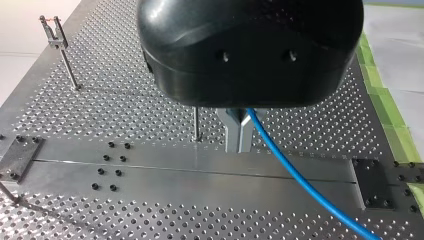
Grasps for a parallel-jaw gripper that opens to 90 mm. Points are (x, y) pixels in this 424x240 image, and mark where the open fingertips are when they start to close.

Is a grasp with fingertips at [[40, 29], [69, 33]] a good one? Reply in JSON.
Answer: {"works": true}

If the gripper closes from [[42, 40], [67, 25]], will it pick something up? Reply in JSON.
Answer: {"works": true}

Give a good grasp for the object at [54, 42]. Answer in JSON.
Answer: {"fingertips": [[36, 28], [72, 35]]}

